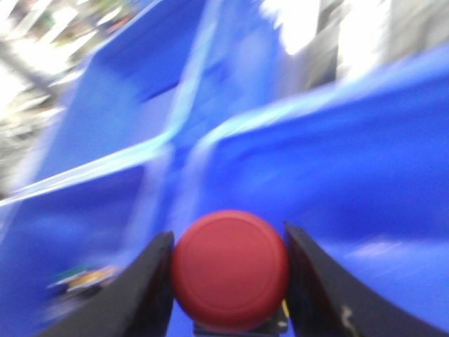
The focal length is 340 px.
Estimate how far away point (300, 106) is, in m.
0.252
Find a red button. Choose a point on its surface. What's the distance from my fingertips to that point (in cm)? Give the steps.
Where the fingertips would meet: at (231, 255), depth ≈ 11.7 cm
Red button: at (229, 262), depth ≈ 10.1 cm
Ahead = object depth - fingertip depth = 10.1 - 11.7 = -1.6 cm
Right of the fingertips ≈ -0.1 cm
Down from the fingertips ≈ -0.2 cm
Total distance = √(ahead² + right² + down²) = √((-1.6)² + (-0.1)² + (-0.2)²) = 1.6 cm
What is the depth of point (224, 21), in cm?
45.1
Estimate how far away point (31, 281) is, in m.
0.604
